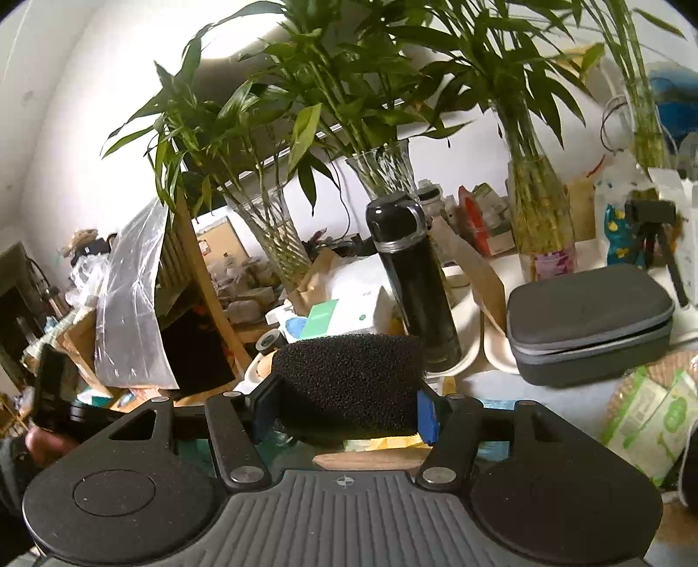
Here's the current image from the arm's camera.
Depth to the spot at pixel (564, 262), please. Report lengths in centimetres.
42.8 cm.
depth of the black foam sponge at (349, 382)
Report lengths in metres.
0.119 m.
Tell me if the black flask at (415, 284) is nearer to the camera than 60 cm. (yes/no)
Yes.
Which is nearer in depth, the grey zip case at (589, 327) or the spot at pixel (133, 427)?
The spot at pixel (133, 427).
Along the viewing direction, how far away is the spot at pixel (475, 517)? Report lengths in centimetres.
4.4 cm.
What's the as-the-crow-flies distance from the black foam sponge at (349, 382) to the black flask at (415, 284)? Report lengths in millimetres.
284 mm.
